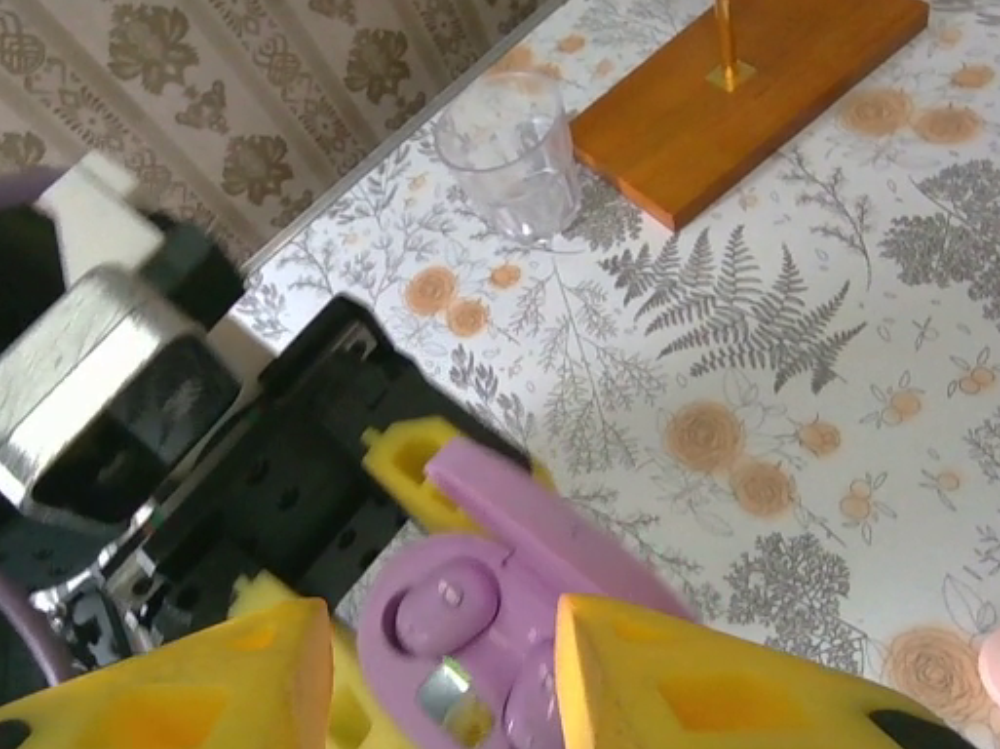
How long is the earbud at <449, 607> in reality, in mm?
22 millimetres

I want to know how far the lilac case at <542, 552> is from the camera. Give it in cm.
12.2 centimetres

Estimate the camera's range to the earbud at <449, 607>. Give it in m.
0.150 metres

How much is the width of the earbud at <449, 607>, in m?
0.015 metres

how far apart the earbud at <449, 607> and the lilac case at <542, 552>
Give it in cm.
3.7 centimetres

